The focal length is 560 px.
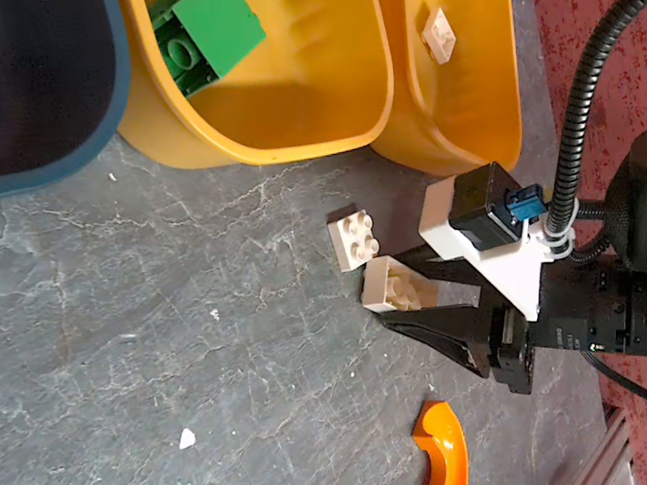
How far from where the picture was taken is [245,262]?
1.050ft

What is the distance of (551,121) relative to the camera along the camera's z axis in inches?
28.06

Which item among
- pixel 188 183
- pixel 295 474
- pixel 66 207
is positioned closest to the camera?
pixel 66 207

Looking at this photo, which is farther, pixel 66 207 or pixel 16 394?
pixel 66 207

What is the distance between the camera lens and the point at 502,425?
510mm

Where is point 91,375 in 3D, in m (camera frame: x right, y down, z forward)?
(-0.099, 0.055, 0.251)

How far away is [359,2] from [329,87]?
49mm

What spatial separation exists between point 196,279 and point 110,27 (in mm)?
125

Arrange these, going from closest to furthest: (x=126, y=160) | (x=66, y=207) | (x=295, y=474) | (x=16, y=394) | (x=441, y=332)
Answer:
(x=16, y=394)
(x=66, y=207)
(x=126, y=160)
(x=295, y=474)
(x=441, y=332)

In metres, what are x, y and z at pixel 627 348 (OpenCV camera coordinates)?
(0.180, 0.059, 0.316)

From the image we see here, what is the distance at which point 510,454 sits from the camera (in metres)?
0.516

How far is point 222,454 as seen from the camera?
291 millimetres

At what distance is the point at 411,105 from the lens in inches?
14.11

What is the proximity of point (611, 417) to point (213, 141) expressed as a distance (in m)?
0.744

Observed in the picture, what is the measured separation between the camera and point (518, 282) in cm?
30.3

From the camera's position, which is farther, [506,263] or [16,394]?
[506,263]

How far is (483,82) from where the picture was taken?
0.492 meters

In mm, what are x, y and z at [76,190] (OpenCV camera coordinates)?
(-107, -20, 259)

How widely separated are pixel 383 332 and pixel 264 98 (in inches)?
6.72

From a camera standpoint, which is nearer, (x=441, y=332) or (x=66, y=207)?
(x=66, y=207)

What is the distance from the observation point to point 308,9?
0.357 m

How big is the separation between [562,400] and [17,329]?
0.572 metres

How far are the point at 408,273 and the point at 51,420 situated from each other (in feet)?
0.771
